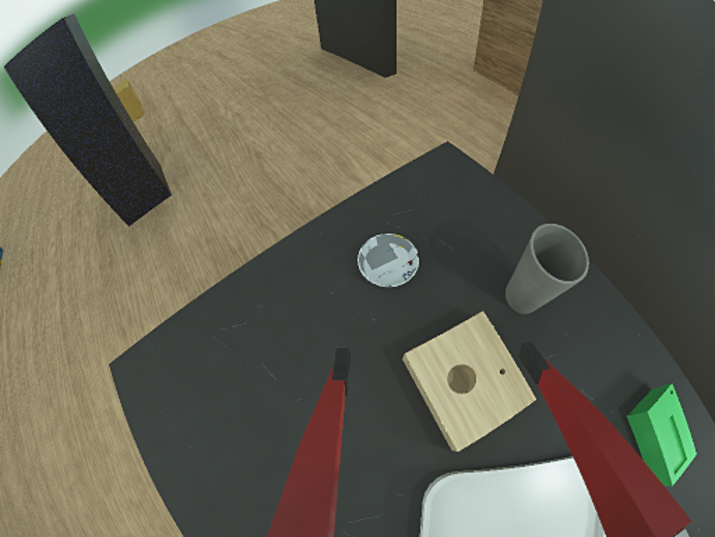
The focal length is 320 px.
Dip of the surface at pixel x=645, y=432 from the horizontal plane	90°
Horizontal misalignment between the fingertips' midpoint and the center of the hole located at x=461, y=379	2.4 inches
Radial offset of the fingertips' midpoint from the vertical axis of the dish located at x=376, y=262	6.4 inches
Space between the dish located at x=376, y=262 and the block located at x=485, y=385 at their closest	2.9 inches
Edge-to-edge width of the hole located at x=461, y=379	1.2 inches
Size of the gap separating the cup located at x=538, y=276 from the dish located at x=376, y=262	4.4 inches
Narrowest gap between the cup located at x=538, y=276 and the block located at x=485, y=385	1.8 inches
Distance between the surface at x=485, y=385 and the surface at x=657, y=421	9.4 inches
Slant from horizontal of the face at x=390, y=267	0°
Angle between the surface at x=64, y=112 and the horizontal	90°
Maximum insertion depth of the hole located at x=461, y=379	0.9 inches
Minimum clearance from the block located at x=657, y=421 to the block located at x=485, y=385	6.2 inches
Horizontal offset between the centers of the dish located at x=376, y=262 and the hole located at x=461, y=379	6.3 inches
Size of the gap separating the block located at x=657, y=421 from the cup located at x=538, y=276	7.5 inches
